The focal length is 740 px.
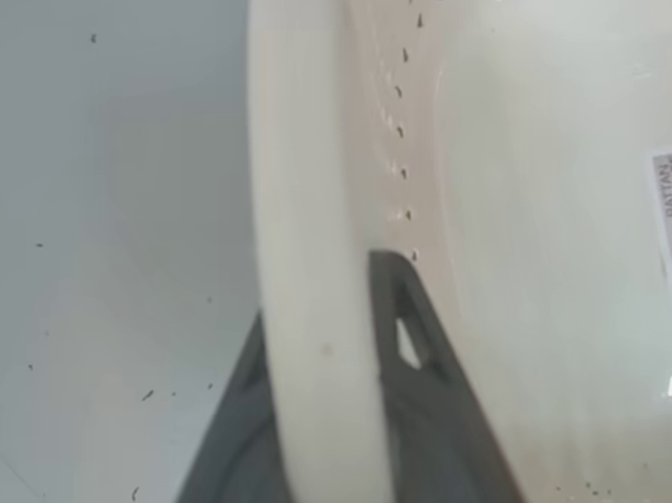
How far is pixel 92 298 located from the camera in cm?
22.7

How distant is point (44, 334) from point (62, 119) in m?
0.066

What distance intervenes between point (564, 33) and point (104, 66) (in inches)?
5.52

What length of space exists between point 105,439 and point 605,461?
0.151 meters

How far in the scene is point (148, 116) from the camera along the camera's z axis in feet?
0.719

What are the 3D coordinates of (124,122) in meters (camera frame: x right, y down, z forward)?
(-0.064, -0.039, 0.220)

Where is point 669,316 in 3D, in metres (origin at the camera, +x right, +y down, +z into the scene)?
(0.100, 0.019, 0.219)

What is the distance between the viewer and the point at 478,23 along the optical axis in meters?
0.212

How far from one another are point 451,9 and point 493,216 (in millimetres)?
63

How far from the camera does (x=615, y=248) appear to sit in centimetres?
21.8

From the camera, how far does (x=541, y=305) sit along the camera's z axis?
221 mm

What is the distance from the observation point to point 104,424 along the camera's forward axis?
0.231 meters

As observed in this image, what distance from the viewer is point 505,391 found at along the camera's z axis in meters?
0.220

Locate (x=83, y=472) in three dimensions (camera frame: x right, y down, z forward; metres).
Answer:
(-0.077, 0.067, 0.232)

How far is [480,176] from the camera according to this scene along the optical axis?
217 mm

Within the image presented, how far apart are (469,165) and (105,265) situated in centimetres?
11.4

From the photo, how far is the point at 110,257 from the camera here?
0.738ft

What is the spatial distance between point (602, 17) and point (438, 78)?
2.13 inches
